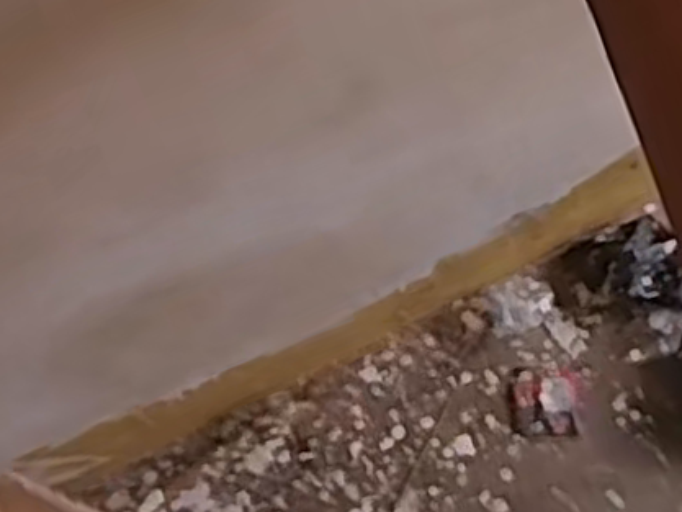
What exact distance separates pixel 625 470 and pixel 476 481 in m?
0.193

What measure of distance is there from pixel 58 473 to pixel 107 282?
0.441m

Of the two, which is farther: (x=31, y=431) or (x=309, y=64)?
(x=31, y=431)

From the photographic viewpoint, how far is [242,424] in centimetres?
143.9

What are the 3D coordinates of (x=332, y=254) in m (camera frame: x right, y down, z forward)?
(-0.009, -0.002, 1.145)

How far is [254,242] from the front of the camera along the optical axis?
1.026m

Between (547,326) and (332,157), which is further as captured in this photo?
(547,326)

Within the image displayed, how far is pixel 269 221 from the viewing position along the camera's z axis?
997 millimetres

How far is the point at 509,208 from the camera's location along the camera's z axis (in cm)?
115.8

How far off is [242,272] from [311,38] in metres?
0.378

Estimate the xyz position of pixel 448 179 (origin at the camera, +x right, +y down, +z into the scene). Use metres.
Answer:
(0.102, -0.073, 1.038)

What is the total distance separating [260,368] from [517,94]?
0.674 meters

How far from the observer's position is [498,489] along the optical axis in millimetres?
1421

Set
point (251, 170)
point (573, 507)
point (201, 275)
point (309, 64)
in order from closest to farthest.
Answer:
point (309, 64) < point (251, 170) < point (201, 275) < point (573, 507)

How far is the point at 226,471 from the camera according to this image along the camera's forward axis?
4.691 ft

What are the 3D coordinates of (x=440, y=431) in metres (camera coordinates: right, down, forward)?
(0.132, 0.232, 1.451)

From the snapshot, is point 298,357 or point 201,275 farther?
point 298,357

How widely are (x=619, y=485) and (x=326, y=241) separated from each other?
0.578 meters

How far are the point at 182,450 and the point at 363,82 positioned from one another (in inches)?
30.46

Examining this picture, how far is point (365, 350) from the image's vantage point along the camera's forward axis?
1.472 m

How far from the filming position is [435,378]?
147.2 centimetres

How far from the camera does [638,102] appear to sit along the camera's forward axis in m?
0.435

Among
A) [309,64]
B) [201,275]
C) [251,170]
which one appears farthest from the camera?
[201,275]
